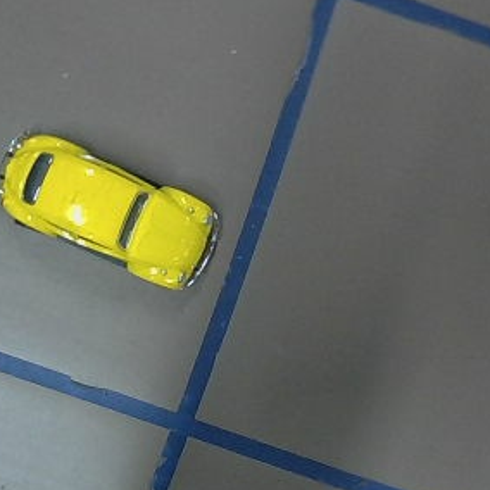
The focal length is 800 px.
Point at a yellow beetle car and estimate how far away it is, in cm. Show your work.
Location: (66, 194)
Opposite edges: (2, 164), (209, 255)
Span in pixels = sqrt((209 - 2)^2 + (255 - 164)^2) = 226 px
Actual span ≈ 11.2 cm
Distance from the camera = focal length * actual span / span in pixels = 800 * 11.2 / 226 = 39.6 cm
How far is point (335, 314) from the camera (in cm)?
41.7
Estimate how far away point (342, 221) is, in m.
0.41
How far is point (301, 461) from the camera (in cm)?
42.6
